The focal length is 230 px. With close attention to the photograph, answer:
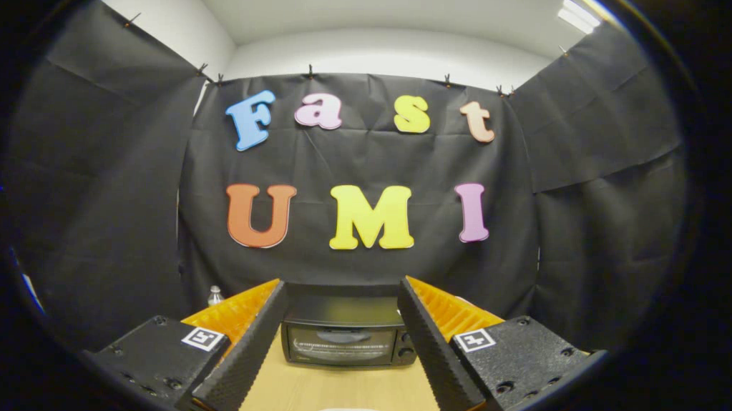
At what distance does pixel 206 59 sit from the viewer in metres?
1.22

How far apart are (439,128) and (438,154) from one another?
17.9 centimetres

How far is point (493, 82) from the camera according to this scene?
1.46 meters

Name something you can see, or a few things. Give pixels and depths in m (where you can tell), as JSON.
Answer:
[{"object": "small bottle", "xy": [215, 296], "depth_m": 0.531}, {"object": "wooden table", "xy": [284, 394]}, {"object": "toaster oven", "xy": [348, 337], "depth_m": 0.450}]

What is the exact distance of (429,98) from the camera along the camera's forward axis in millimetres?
1122

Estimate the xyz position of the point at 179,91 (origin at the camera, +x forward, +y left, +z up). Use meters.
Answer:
(0.695, 0.905, 0.626)

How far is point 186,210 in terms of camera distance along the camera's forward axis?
0.78 metres

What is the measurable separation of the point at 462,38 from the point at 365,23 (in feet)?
3.35

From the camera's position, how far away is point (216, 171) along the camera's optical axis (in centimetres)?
86.3

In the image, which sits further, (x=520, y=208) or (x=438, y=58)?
(x=438, y=58)

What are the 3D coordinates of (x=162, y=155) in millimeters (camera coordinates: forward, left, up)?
(670, 868, 230)

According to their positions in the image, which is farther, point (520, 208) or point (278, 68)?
point (278, 68)

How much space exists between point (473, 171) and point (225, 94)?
1.41m

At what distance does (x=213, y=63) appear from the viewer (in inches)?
52.08

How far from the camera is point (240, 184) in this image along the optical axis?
88.5cm

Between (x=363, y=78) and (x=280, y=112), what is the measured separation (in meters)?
0.51

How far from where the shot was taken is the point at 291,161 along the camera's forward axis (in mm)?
952

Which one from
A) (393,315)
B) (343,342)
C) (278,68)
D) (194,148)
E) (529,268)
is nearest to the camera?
(343,342)
